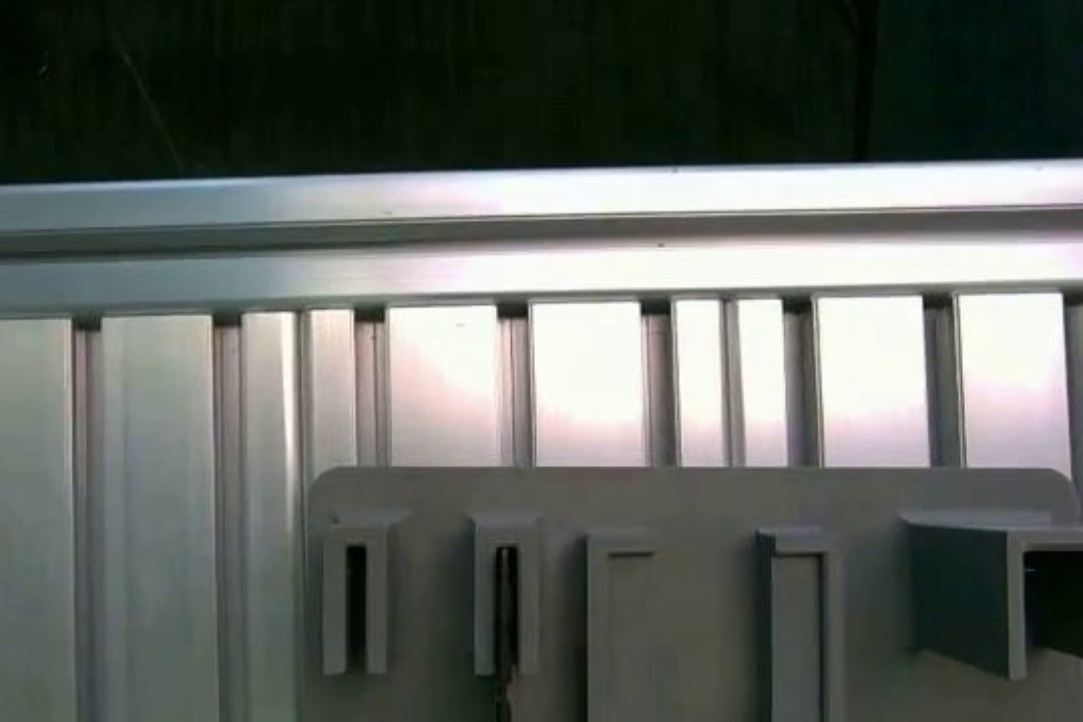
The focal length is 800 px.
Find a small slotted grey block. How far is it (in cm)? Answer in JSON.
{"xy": [800, 562], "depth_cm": 20.3}
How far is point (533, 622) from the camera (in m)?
0.19
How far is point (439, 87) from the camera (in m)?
1.03
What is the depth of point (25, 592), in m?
0.22
